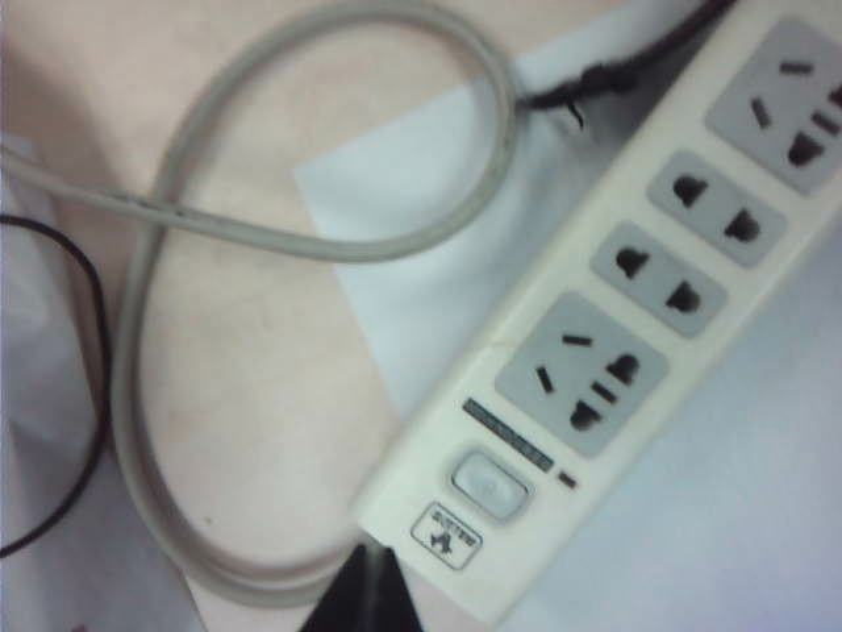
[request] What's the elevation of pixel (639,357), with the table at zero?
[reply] 35 millimeters
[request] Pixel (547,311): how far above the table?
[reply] 36 millimeters
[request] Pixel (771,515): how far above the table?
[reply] 0 millimeters
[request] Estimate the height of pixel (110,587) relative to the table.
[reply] 17 millimeters
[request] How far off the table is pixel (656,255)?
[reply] 36 millimeters
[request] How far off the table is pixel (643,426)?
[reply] 35 millimeters
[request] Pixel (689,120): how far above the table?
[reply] 36 millimeters
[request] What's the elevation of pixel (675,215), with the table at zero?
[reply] 36 millimeters
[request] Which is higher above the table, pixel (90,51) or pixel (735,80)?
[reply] Pixel (735,80)
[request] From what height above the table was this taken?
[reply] 200 millimeters
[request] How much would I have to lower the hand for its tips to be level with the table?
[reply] 109 millimeters
